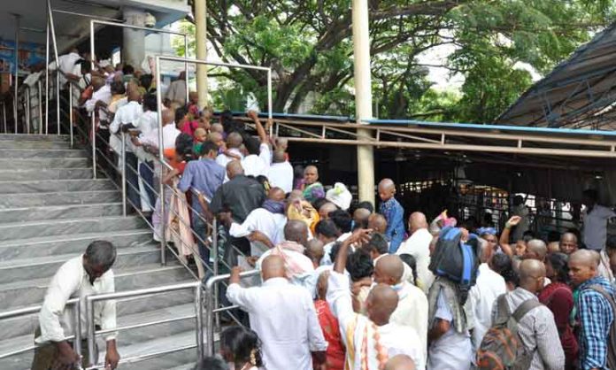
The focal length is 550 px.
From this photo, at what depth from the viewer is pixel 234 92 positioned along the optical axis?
44.7 feet

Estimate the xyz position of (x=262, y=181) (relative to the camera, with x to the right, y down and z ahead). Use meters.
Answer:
(-0.48, -0.04, 5.75)

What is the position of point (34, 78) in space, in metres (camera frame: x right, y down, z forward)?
(-4.68, -1.83, 9.34)

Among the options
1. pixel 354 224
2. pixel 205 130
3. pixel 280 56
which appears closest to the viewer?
pixel 354 224

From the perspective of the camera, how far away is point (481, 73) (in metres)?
12.7

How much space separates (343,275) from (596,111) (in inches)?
292

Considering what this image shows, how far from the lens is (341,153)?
34.7 ft

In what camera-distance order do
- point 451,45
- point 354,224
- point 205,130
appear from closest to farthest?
point 354,224
point 205,130
point 451,45

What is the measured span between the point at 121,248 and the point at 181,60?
7.25 feet

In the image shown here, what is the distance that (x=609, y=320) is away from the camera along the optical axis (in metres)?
3.56

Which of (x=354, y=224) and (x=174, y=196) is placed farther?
(x=174, y=196)

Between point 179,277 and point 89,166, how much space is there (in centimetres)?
249

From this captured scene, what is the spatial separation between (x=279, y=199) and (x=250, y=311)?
1.73 m

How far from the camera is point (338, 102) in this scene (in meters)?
14.1

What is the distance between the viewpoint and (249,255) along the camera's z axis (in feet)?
17.2

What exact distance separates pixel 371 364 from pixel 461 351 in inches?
47.0

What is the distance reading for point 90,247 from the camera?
3.31 m

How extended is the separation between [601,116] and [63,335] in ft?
28.7

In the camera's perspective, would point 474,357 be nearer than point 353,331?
No

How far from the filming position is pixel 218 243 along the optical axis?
17.3 ft

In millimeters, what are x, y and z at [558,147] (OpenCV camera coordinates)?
(3293, -495, 7188)

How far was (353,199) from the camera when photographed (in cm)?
1278

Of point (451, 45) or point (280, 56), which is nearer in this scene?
point (280, 56)
